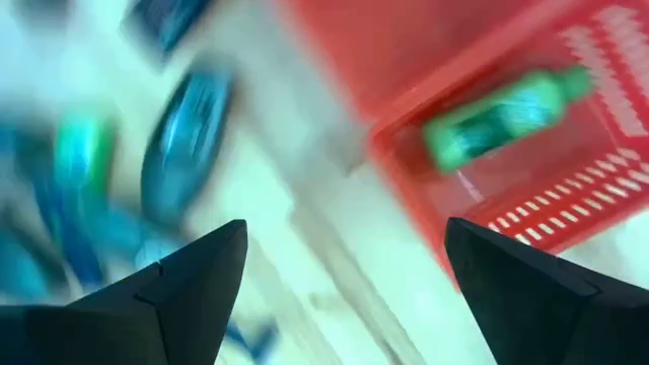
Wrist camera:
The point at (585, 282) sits 6.4 cm from the camera.
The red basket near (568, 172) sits 22.3 cm from the camera.
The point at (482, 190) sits 23.4 cm from the camera.
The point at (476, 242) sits 9.0 cm from the camera.
